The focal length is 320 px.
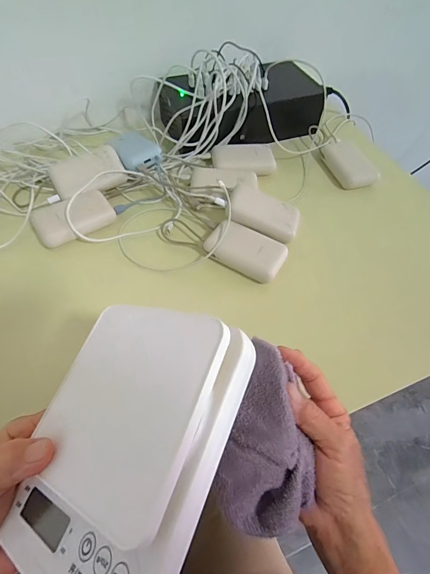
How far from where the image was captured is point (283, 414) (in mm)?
242

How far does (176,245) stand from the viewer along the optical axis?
45.4cm

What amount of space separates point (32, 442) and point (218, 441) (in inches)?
4.80

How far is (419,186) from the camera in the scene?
0.547 m

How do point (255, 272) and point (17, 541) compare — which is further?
point (255, 272)

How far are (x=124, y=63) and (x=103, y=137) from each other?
87.5cm

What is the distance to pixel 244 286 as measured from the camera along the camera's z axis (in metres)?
0.435

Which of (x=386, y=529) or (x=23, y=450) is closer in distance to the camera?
(x=23, y=450)

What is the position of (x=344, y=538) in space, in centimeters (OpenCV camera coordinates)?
(9.9, 19.2, 24.8)

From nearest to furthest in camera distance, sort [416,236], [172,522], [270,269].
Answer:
[172,522]
[270,269]
[416,236]

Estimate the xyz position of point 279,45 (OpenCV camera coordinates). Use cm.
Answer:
(24.7, -92.3, 124.1)

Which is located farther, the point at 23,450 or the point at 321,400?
the point at 321,400

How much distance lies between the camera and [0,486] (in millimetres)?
205

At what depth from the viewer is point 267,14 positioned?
3.964ft

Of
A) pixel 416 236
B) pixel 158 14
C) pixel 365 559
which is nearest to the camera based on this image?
pixel 365 559

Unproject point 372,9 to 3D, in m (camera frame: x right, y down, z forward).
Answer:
(0.504, -0.890, 1.040)

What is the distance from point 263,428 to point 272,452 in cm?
1.7

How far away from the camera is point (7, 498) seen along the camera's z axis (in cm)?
21.9

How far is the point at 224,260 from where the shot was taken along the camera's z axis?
427mm

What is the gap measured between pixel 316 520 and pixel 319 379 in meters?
0.108

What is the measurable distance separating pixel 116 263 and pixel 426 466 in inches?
43.57

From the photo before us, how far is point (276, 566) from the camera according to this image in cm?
46.3

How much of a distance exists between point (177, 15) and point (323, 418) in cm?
157.1
